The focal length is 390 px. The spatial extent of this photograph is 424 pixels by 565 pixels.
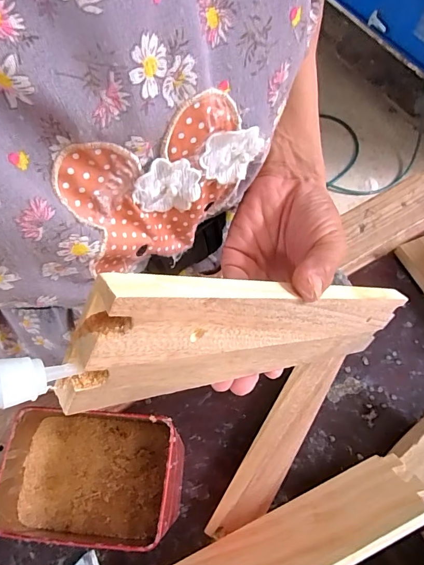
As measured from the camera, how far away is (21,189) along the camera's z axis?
0.156 metres

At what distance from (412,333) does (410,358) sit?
30mm

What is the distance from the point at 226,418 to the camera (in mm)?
395

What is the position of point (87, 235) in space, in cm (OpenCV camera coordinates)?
(-6.0, -2.2, 18.5)

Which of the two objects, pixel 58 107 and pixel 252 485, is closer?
pixel 58 107

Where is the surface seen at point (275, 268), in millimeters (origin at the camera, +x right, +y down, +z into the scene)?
(44, -9, 277)

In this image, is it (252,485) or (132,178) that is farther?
(252,485)

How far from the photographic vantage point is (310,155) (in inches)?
10.94

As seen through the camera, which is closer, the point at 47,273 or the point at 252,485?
the point at 47,273

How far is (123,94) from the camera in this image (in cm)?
15.3

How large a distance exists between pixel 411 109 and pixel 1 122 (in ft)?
6.065

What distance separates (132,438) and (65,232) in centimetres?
17.1

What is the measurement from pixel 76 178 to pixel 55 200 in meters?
0.014

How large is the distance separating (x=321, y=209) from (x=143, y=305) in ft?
0.515

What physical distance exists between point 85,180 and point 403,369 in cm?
39.1

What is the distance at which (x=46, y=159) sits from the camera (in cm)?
16.4

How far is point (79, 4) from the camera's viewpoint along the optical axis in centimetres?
13.0

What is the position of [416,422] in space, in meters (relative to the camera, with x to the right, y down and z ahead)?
(0.209, 0.144, 0.397)

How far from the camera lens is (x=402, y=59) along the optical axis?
1.695 meters

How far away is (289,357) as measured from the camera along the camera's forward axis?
260mm

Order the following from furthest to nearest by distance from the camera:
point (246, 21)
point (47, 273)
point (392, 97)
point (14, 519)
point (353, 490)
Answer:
point (392, 97) > point (353, 490) > point (14, 519) > point (47, 273) > point (246, 21)

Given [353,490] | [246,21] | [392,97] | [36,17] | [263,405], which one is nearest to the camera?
[36,17]

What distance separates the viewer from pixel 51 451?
0.271 metres
